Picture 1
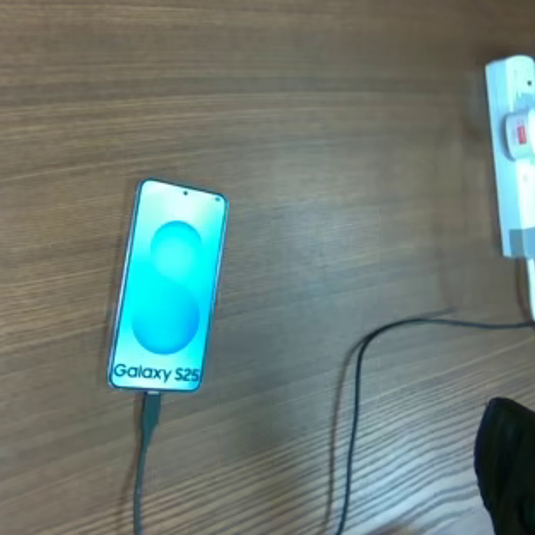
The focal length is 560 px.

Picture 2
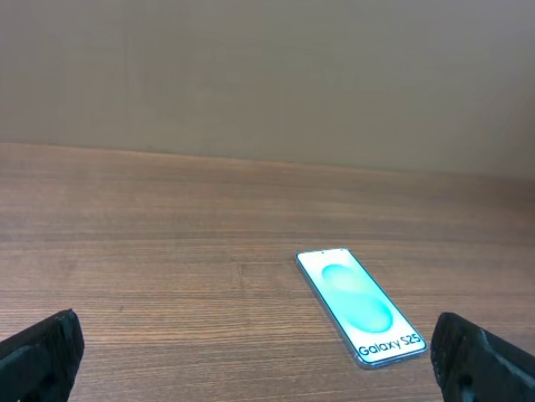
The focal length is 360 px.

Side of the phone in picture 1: left.
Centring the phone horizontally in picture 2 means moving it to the left.
